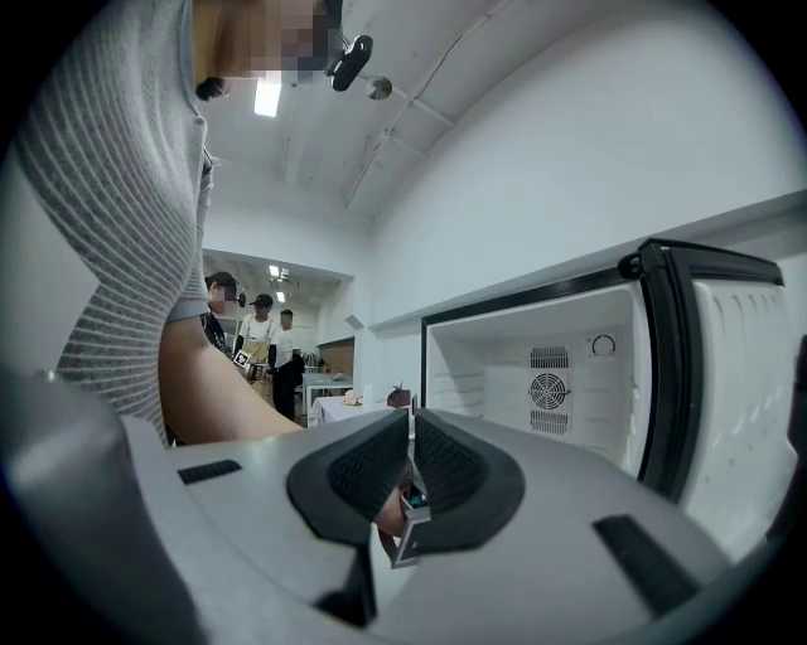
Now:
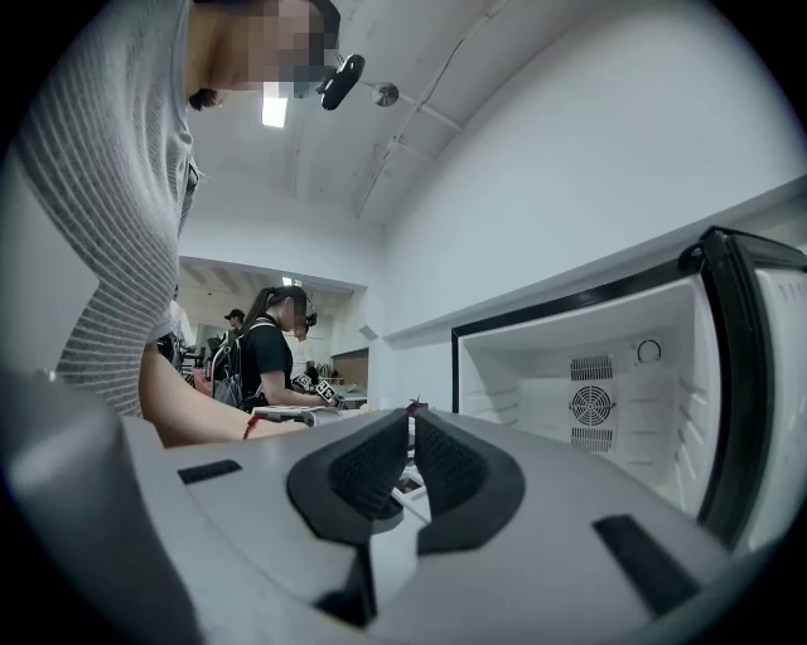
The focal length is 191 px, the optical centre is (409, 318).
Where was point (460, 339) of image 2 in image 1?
[429, 327]
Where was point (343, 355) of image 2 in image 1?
[329, 344]
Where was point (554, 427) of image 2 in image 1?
[514, 409]
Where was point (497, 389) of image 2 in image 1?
[461, 373]
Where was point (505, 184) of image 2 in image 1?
[489, 183]
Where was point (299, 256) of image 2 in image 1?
[287, 245]
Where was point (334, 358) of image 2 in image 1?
[321, 347]
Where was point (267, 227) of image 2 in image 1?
[256, 215]
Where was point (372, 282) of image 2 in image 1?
[359, 272]
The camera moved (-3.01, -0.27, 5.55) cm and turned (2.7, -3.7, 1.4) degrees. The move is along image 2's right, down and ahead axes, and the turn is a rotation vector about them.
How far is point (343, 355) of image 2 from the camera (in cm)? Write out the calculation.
Same point in image 1: (329, 344)
Lens distortion: small
Corrected for the turn = (329, 344) rotated by (-2.7, 3.7, -1.4) degrees = (343, 354)
Parallax in y = 354 - 355 = -1 px, too small to triangulate
Estimated depth ~ 397.2 cm
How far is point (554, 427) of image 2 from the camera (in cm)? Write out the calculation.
Same point in image 1: (514, 409)
Lens distortion: too large to triangulate
Estimated depth ~ 33.8 cm
